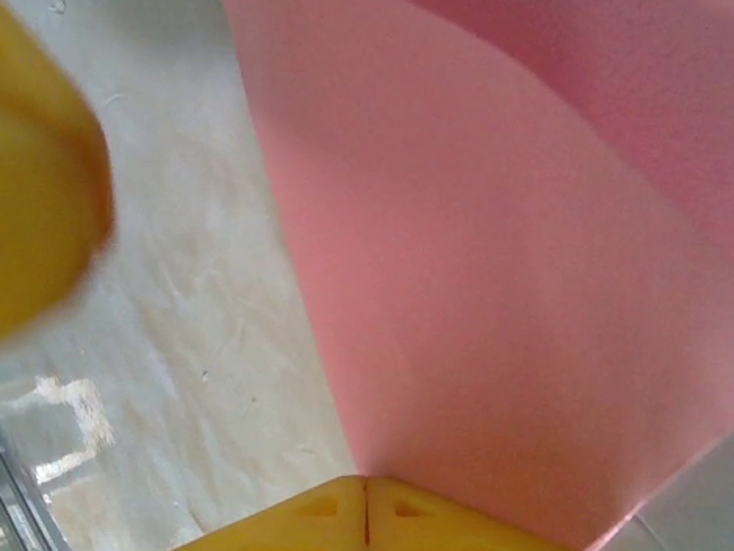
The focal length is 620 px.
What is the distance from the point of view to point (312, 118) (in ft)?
0.29

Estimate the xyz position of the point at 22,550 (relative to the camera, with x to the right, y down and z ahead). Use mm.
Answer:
(-151, 120, 265)

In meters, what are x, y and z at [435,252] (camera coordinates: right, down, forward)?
(0.009, -0.003, 0.079)

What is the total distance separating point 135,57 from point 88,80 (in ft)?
0.08

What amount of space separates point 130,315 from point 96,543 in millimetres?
95

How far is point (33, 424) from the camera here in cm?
22.0

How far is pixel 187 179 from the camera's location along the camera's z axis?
0.12 m

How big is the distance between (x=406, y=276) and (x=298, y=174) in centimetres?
2.5

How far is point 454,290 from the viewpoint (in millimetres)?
78

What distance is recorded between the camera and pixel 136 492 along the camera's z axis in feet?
0.53

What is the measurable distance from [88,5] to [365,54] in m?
0.09

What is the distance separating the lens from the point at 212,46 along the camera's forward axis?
0.10m

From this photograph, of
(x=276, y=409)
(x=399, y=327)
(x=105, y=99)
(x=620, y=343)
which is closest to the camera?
(x=620, y=343)

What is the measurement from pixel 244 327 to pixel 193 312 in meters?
0.02

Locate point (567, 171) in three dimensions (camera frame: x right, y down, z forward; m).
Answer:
(0.021, -0.011, 0.065)

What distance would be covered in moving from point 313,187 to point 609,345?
1.88 inches

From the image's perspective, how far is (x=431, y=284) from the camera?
8.1 cm

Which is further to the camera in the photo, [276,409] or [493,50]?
[276,409]

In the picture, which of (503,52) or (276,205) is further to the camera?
(276,205)

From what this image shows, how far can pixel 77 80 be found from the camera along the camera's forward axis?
14.5 centimetres

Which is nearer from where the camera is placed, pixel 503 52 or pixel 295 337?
pixel 503 52

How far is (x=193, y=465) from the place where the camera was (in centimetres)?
13.7

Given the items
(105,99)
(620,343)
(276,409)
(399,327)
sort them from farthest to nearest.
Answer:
(105,99) → (276,409) → (399,327) → (620,343)
